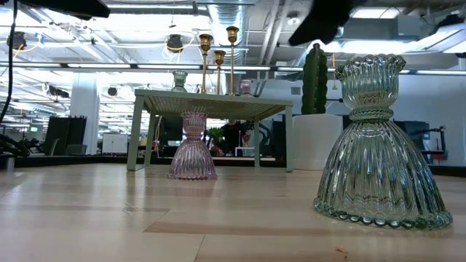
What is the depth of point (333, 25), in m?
0.37
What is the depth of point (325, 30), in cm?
39.1
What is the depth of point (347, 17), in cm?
38.7
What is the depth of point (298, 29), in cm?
38.3
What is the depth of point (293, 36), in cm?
38.7
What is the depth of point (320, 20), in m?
0.37
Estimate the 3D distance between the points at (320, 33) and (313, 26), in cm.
2.4
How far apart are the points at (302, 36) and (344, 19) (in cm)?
8.2
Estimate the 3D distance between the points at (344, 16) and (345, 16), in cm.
0.2
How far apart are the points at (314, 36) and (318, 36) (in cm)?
1.0
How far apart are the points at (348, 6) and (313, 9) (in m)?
0.05
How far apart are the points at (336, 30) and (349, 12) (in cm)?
6.4
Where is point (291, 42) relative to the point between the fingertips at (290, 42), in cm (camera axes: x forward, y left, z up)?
-0.4, -0.1, -0.2
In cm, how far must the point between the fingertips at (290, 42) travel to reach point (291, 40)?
0.5
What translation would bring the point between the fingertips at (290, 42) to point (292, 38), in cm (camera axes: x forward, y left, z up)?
-0.6, -0.2, 0.5
